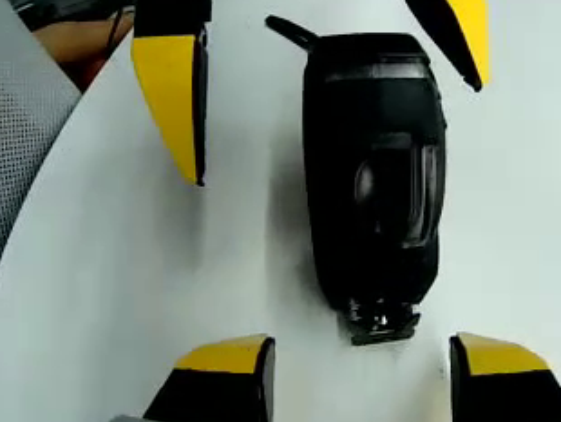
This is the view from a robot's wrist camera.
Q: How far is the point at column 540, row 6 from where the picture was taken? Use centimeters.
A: 28.8 centimeters
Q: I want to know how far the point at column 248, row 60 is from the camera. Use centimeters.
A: 27.2 centimeters
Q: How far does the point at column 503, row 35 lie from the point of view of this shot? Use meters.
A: 0.258 meters
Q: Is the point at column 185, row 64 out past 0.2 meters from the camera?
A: no
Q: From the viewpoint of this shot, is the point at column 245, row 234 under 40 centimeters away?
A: yes
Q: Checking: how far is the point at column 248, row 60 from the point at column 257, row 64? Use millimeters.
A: 9 millimeters
